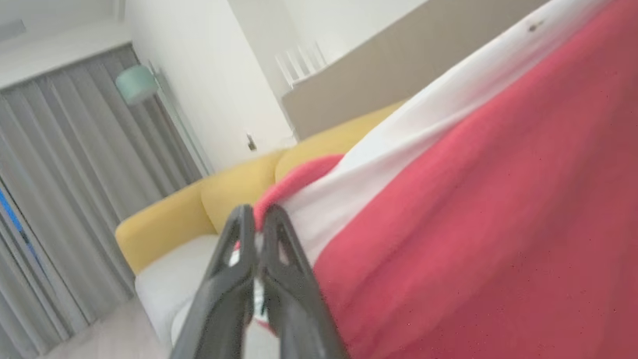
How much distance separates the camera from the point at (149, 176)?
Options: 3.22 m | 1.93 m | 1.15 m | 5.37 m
3.22 m
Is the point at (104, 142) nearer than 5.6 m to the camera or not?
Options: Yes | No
Yes
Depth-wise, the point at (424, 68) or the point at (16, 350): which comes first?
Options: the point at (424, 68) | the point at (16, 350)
the point at (424, 68)
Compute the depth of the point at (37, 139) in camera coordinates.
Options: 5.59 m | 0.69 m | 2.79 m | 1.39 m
2.79 m
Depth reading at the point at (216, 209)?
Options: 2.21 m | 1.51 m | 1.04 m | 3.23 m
2.21 m
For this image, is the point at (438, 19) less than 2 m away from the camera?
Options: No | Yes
Yes
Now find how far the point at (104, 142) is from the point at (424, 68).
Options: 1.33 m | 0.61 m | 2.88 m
2.88 m
